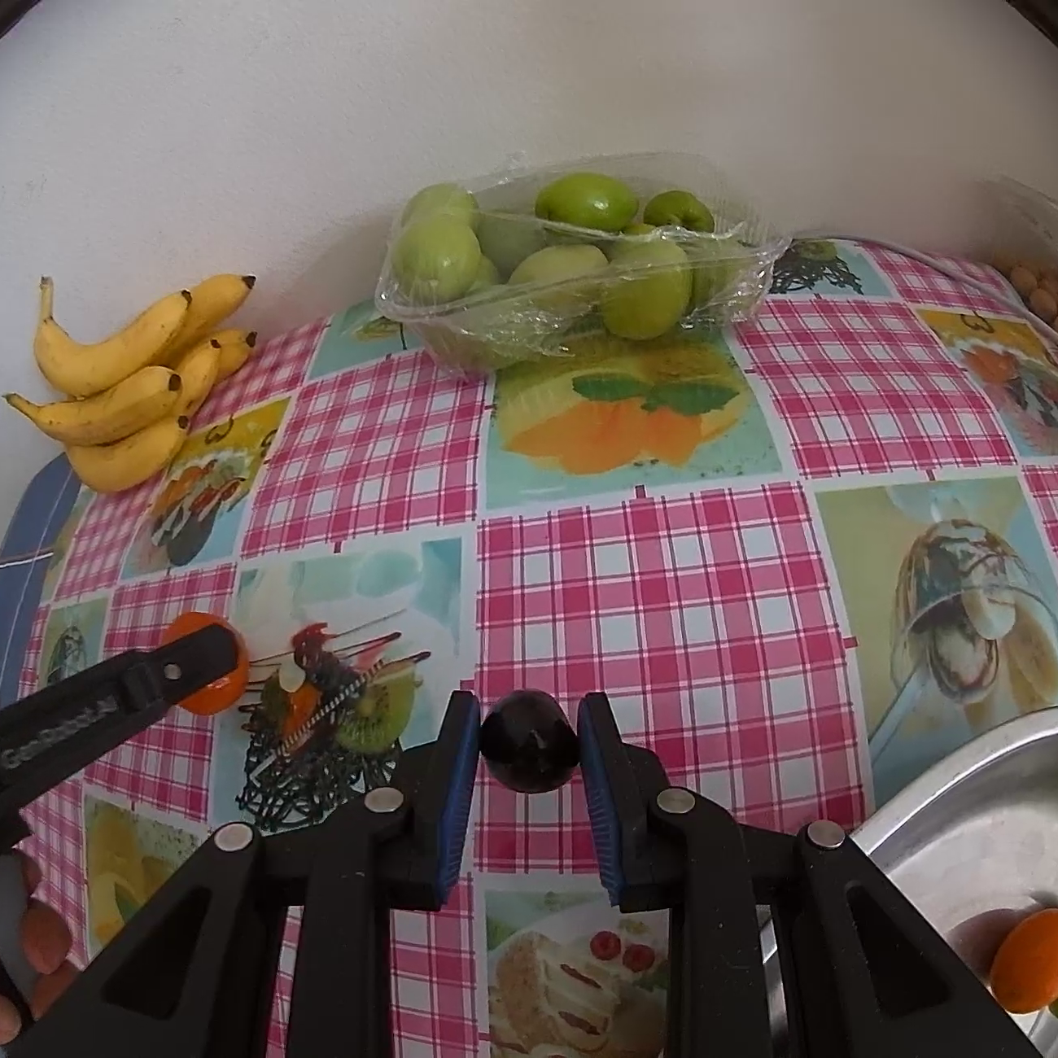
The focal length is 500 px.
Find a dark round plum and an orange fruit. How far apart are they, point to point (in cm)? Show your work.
Dark round plum: at (529, 740), depth ≈ 11.3 cm
Orange fruit: at (221, 688), depth ≈ 16.2 cm
Offset in the image plane ≈ 11.6 cm
Depth offset = 16.2 - 11.3 = 4.9 cm
Total distance = sqrt(offset in the image plane^2 + depth offset^2) = sqrt(11.6^2 + 4.9^2) = 12.6 cm
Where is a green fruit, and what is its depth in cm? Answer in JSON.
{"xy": [588, 200], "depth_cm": 18.3}
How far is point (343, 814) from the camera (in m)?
0.07
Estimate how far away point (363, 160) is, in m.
0.22
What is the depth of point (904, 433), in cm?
15.8
